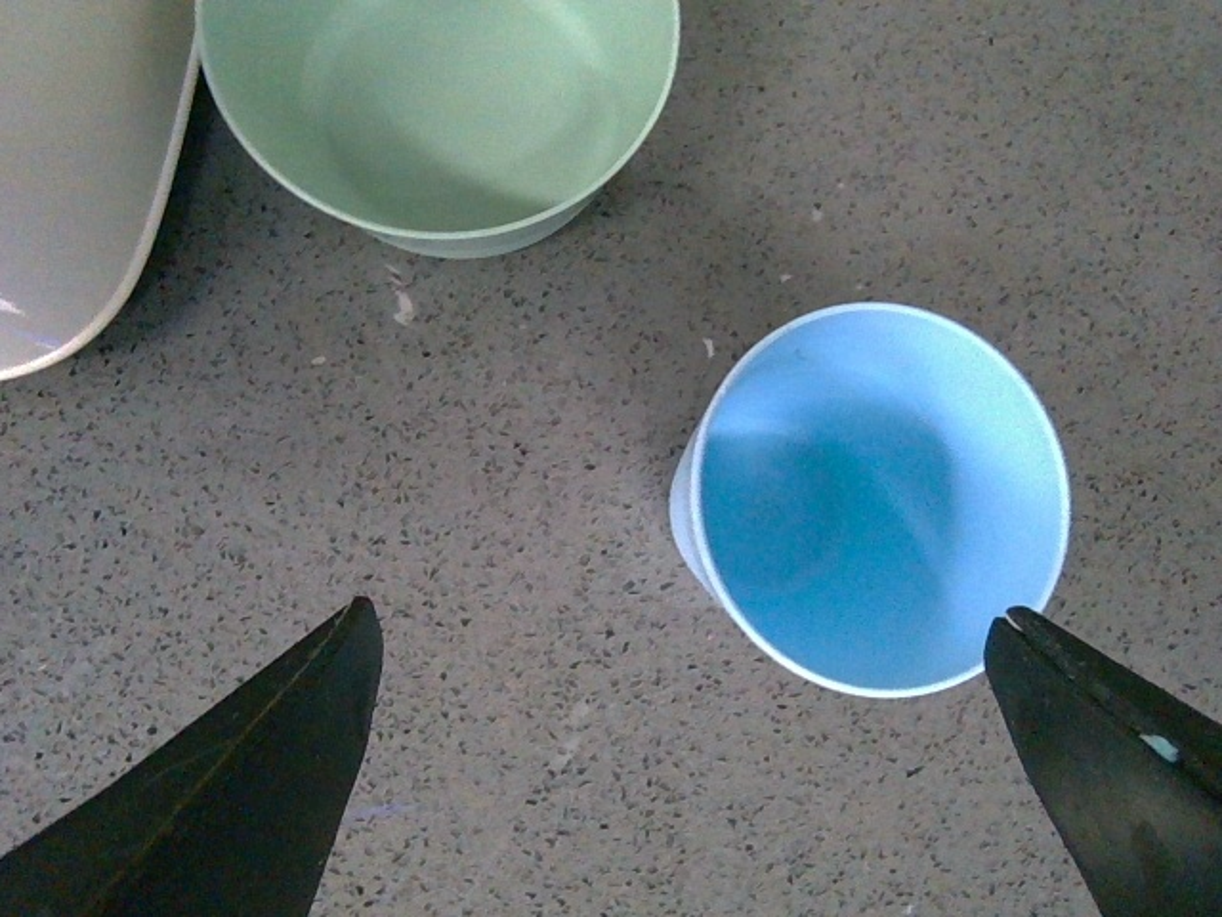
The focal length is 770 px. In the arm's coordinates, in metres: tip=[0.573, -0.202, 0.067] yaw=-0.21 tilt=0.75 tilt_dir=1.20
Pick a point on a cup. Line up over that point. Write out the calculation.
Cup: at (927, 545)
Where the gripper would land: (567, 632)
Gap right in the picture: about 0.079 m
Gap up in the picture: about 0.022 m
Picture right, in the arm's axes = (cos(yaw), sin(yaw)) = (cos(-0.21), sin(-0.21)) = (0.978, -0.208)
Picture up, in the arm's axes = (-sin(yaw), cos(yaw)) = (0.208, 0.978)
Move = gap right * picture right + gap up * picture up = 0.079 * (0.978, -0.208) + 0.022 * (0.208, 0.978) = (0.082, 0.005) m
Target = tip + move = (0.573, -0.202) + (0.082, 0.005) = (0.655, -0.197) m
Distance to move = sqrt(0.082^2 + 0.005^2) = 0.082 m
Lined up before moving (within 0.02 m)? 0.082 >= 0.02, so no
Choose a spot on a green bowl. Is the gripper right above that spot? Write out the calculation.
Green bowl: at (455, 128)
Where the gripper would land: (567, 632)
Gap right in the picture: about -0.041 m
Gap up in the picture: about 0.146 m
Picture right, in the arm's axes = (cos(yaw), sin(yaw)) = (cos(-0.21), sin(-0.21)) = (0.978, -0.208)
Picture up, in the arm's axes = (-sin(yaw), cos(yaw)) = (0.208, 0.978)
Move = gap right * picture right + gap up * picture up = -0.041 * (0.978, -0.208) + 0.146 * (0.208, 0.978) = (-0.010, 0.151) m
Target = tip + move = (0.573, -0.202) + (-0.010, 0.151) = (0.563, -0.051) m
Distance to move = sqrt((-0.010)^2 + 0.151^2) = 0.151 m
Lined up (within 0.02 m)? 0.151 >= 0.02, so no
